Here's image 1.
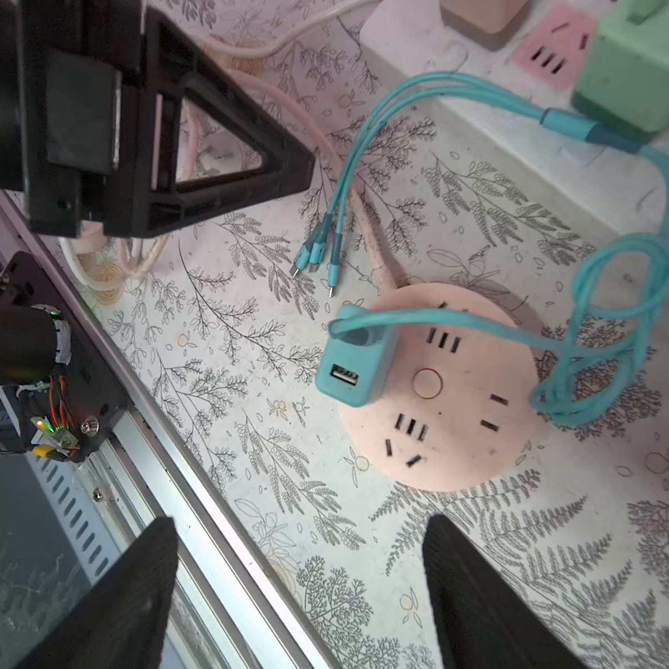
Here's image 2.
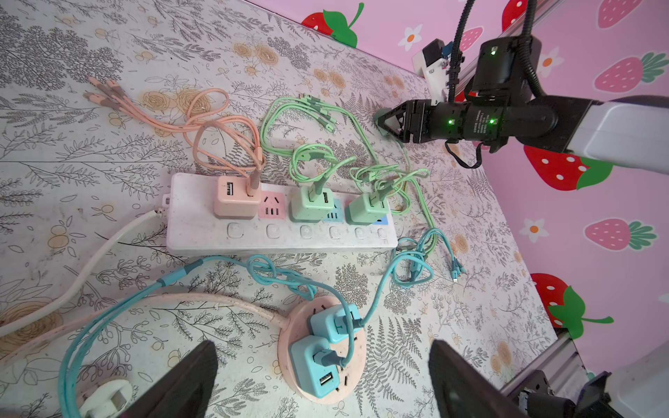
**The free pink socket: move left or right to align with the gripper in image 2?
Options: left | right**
right

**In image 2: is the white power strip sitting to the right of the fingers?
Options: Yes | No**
No

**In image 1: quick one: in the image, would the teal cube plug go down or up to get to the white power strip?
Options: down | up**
up

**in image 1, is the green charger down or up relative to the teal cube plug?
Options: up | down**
up

